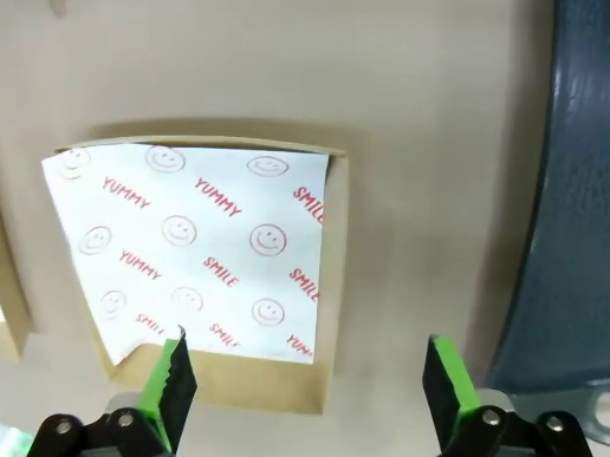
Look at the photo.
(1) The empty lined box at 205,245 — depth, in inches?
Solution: 8.3 in
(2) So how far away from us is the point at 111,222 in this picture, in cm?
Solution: 19.0 cm
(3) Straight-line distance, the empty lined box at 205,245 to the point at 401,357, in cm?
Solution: 12.6 cm
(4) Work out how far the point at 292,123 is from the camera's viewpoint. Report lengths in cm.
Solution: 18.4 cm
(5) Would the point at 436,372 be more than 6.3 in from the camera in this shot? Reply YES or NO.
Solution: NO
